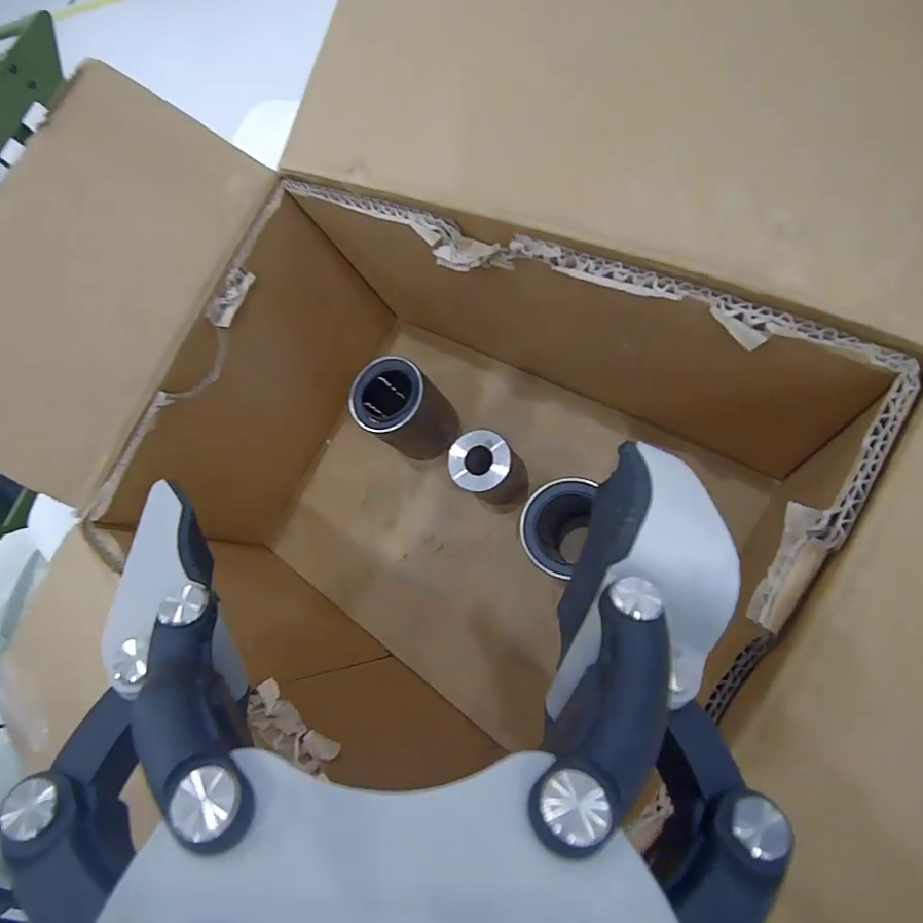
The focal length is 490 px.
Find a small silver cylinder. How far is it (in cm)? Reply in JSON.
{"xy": [485, 466], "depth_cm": 30.3}
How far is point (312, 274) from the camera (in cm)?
31.3
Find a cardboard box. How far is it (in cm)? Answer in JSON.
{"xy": [700, 202], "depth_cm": 15.7}
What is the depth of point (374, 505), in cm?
37.0
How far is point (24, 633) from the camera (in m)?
0.26
